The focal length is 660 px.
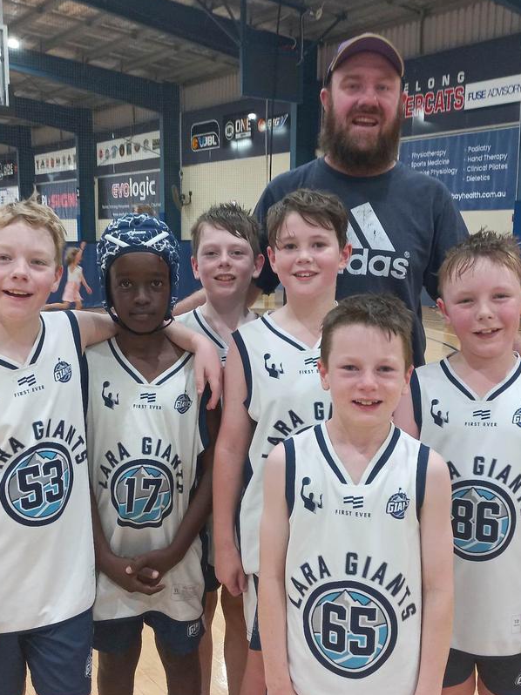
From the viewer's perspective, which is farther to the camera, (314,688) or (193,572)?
(193,572)

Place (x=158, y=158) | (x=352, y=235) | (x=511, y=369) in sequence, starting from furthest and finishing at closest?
(x=158, y=158) → (x=352, y=235) → (x=511, y=369)

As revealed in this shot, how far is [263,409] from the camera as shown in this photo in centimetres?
164

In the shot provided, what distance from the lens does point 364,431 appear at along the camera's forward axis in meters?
1.40

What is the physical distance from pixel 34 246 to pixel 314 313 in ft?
2.35

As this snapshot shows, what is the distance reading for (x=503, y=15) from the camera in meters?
9.84

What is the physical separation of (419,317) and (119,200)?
16.7 m

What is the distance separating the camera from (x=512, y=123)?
9.88m

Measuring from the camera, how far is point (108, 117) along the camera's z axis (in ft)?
58.6

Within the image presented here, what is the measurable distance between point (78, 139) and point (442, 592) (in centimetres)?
1874

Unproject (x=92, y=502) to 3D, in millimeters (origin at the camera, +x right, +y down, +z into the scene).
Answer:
(-435, 403, 1705)

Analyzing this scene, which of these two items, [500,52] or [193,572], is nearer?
[193,572]

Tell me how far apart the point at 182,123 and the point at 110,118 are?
3.20m

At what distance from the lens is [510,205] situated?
10.2 metres

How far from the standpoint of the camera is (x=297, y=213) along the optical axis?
170cm

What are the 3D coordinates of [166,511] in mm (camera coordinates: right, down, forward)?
(-248, 434, 1739)

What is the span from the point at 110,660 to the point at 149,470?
55 centimetres

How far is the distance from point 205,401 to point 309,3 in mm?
10905

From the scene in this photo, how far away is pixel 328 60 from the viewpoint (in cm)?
1196

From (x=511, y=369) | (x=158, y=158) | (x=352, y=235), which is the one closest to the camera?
(x=511, y=369)

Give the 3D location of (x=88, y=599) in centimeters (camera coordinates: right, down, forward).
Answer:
(-42, 62, 162)

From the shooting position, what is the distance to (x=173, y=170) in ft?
52.1

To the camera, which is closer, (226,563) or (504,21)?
(226,563)
